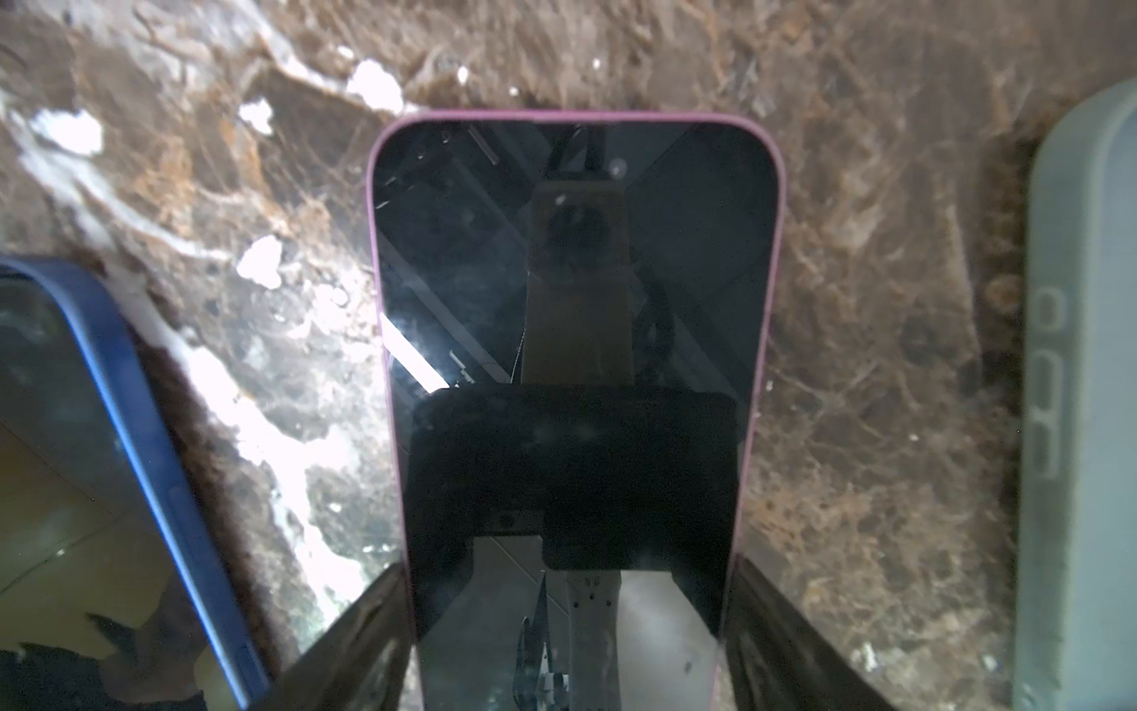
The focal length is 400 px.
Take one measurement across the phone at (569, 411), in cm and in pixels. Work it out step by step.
Actual size ≈ 7.7 cm
Edges: (391, 410), (753, 413)
Apparent size = √((753 − 391)² + (413 − 410)²) = 362 px
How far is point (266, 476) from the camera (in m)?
0.090
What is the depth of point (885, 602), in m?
0.099
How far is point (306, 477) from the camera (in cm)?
9.0
